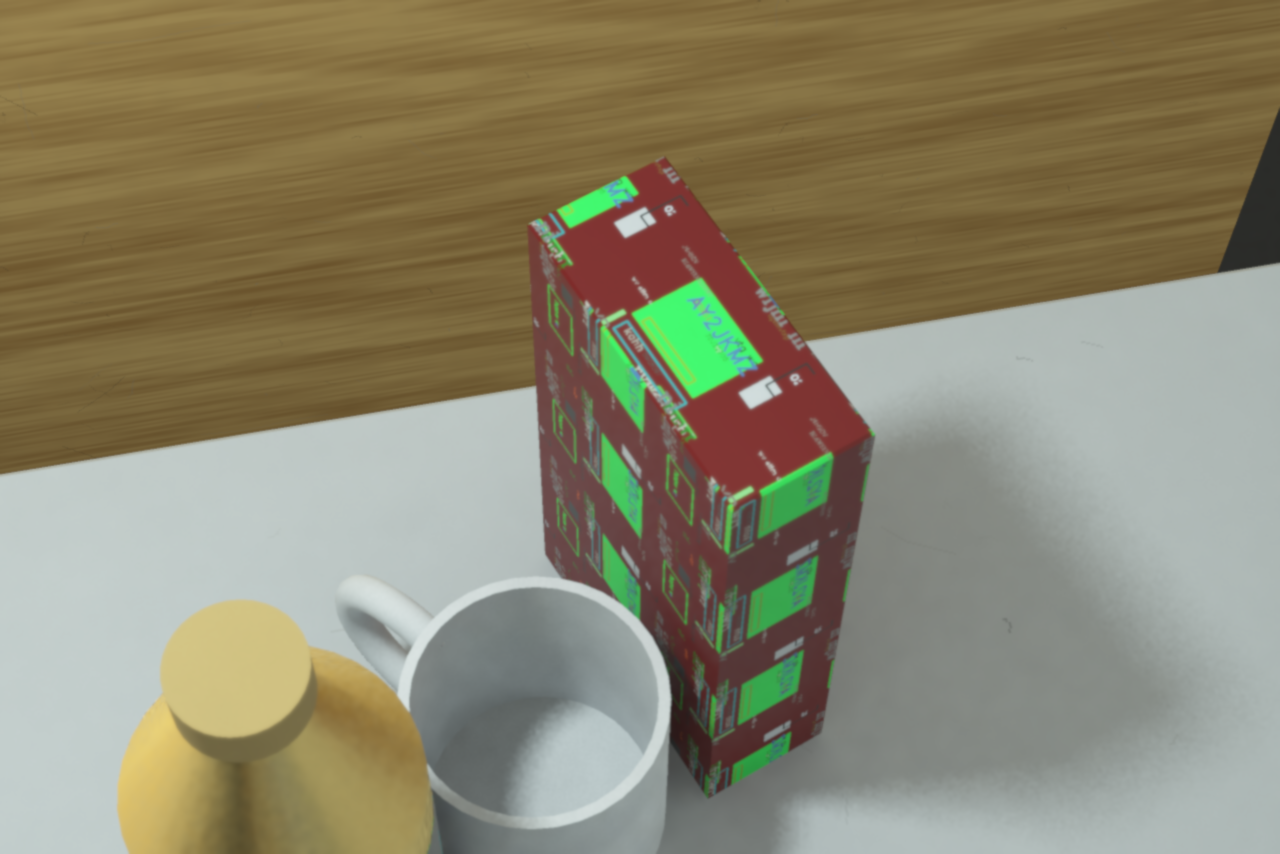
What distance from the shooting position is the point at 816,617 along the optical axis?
644mm

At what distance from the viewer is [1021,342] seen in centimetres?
78.8

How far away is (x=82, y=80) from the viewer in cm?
87.8

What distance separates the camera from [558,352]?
62.8cm

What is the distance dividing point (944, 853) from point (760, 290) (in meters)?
0.198

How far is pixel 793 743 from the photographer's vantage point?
71.5 centimetres

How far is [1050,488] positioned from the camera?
0.762 m

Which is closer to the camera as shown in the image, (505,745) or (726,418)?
(726,418)

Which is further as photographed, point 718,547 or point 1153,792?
point 1153,792

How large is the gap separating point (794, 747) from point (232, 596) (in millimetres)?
170

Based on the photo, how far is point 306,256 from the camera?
99.6 cm

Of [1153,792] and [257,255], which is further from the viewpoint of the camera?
[257,255]

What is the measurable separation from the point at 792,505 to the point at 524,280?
47.7 centimetres

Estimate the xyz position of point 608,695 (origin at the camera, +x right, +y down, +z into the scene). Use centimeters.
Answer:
(-0.9, 7.5, 70.7)

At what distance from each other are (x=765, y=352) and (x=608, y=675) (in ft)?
0.481

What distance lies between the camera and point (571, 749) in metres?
0.715

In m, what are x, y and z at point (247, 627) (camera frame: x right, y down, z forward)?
(-0.079, 0.040, 0.510)
